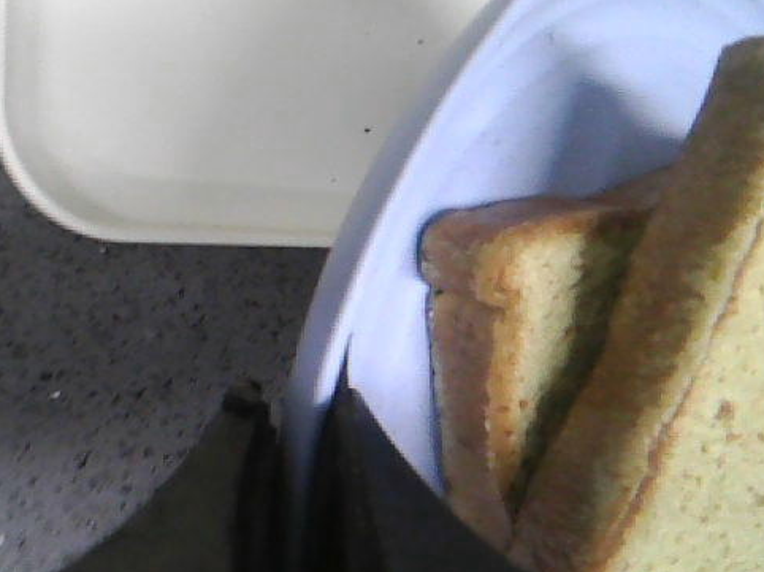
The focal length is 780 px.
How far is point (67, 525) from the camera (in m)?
0.214
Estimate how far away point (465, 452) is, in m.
0.152
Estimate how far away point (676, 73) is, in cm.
17.2
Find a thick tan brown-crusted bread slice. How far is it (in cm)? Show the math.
Pixel: (525, 273)
Endpoints: (431, 303), (590, 364)
Span in the image = sqrt((590 - 431)**2 + (364 - 303)**2) = 170 px
Physical span ~ 3.1 cm
Distance from the camera = focal length * physical span / span in the image = 780 * 3.1 / 170 = 14.2 cm
